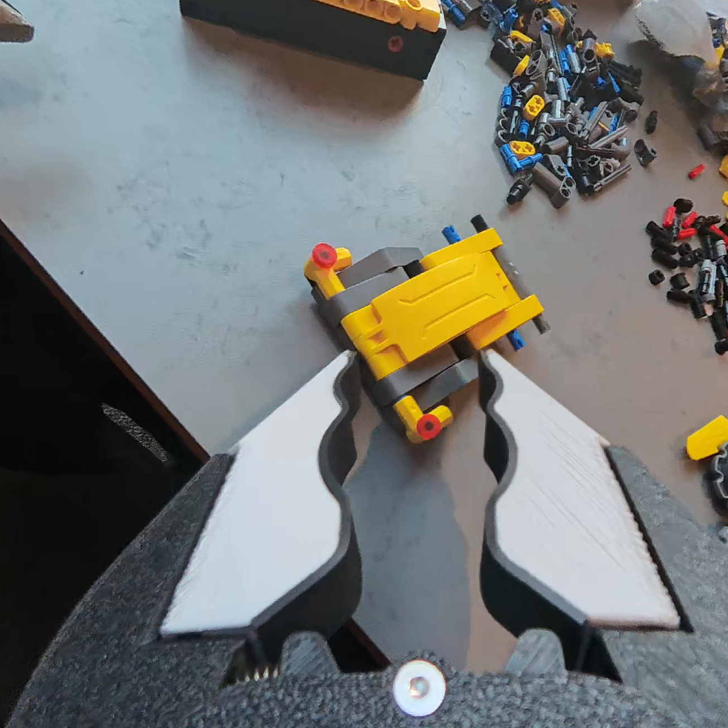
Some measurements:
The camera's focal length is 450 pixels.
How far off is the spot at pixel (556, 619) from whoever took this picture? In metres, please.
That's 0.059 metres.
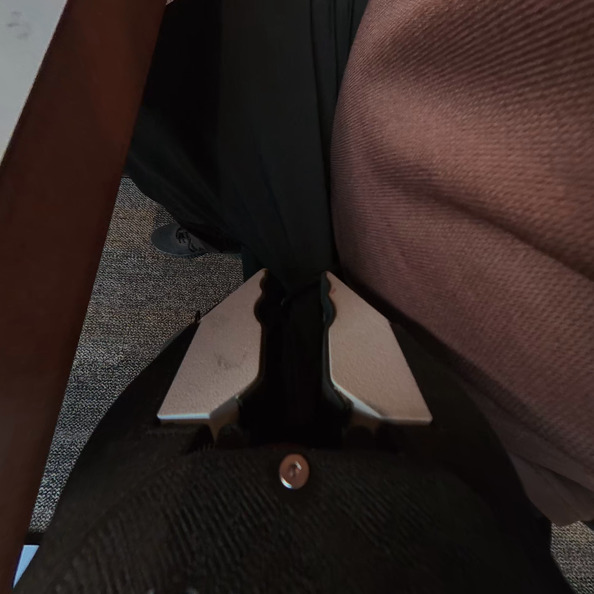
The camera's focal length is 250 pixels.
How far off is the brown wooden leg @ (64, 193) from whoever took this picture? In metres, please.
That's 0.067 metres.
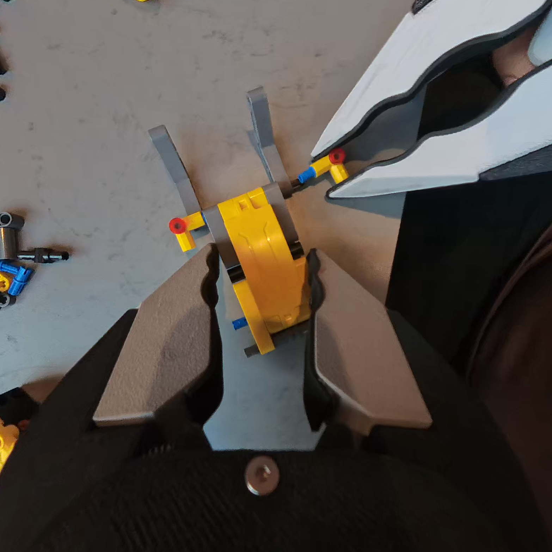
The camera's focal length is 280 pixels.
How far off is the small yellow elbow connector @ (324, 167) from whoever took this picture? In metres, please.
That's 0.147 metres.
